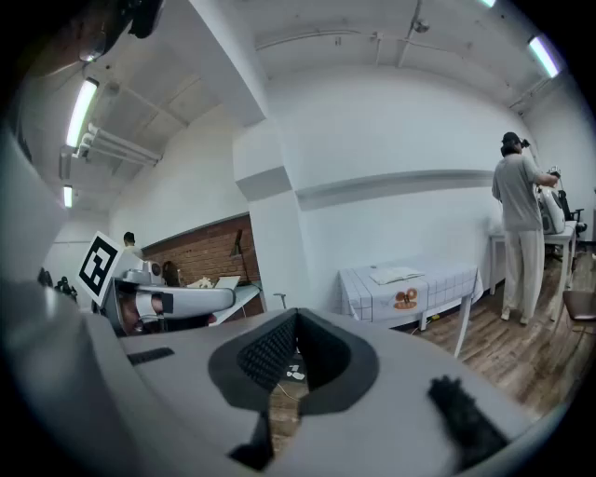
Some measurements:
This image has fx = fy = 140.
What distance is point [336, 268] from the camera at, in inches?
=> 47.0 in
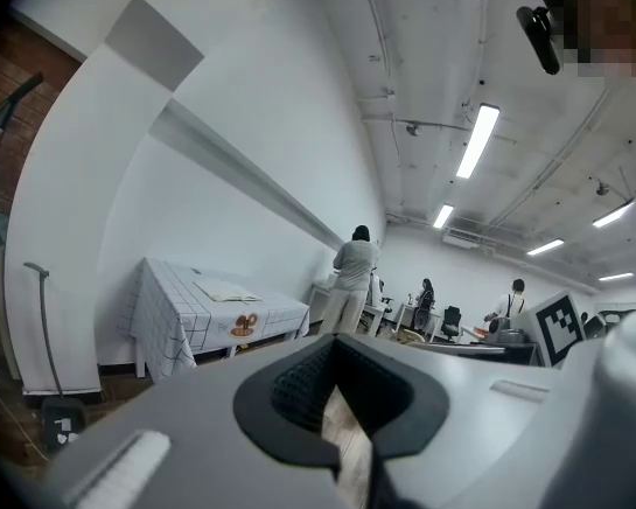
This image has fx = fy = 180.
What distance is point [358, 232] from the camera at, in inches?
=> 76.5 in
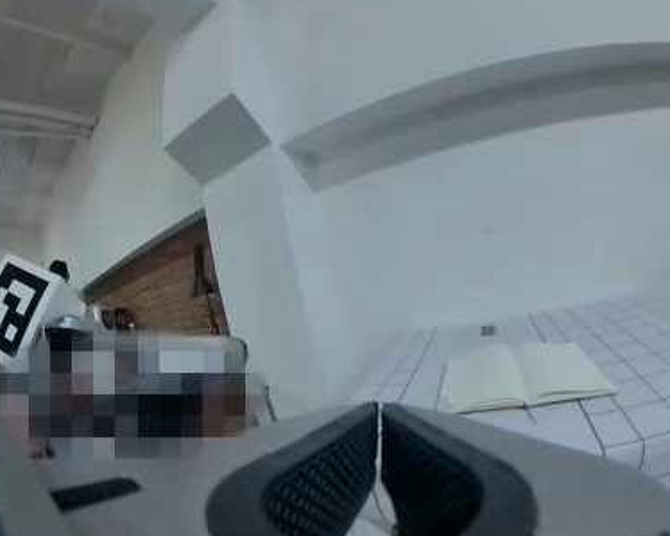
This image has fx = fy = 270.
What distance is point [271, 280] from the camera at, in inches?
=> 35.6 in
